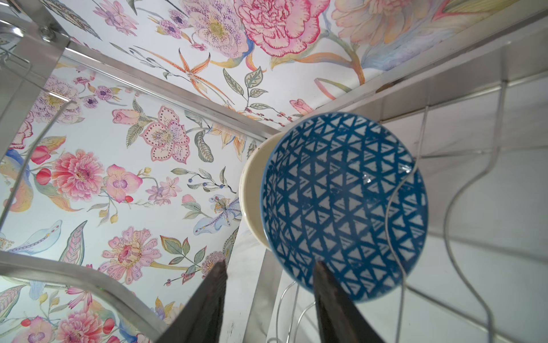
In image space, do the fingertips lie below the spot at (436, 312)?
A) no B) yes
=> A)
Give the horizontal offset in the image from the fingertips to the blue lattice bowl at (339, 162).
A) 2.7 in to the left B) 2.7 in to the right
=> B)
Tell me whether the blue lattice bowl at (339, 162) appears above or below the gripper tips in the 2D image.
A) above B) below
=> A)
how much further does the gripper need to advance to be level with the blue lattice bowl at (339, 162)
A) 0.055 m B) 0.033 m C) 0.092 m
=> C)
